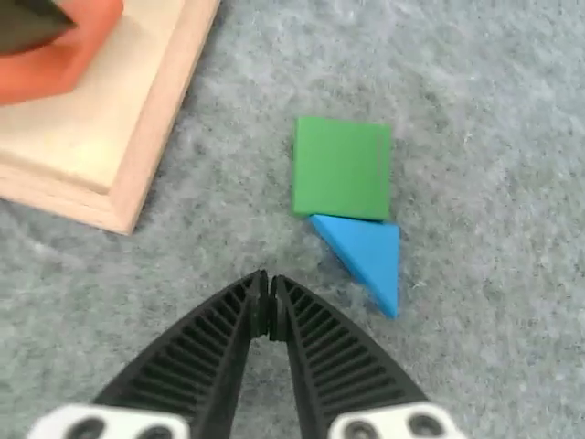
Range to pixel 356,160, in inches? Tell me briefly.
Relative to the camera, pixel 356,160 sits at a depth of 6.0 in.
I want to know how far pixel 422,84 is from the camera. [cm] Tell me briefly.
Measured from the camera, pixel 422,84 is 18.0 cm away.
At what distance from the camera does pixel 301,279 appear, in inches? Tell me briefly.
The depth of pixel 301,279 is 5.9 in.
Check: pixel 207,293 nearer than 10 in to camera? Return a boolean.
true
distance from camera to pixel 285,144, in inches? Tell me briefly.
Relative to the camera, pixel 285,144 sits at a depth of 6.2 in.
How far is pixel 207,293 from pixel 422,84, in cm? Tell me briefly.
Between pixel 207,293 and pixel 422,84, the distance is 12.5 cm.
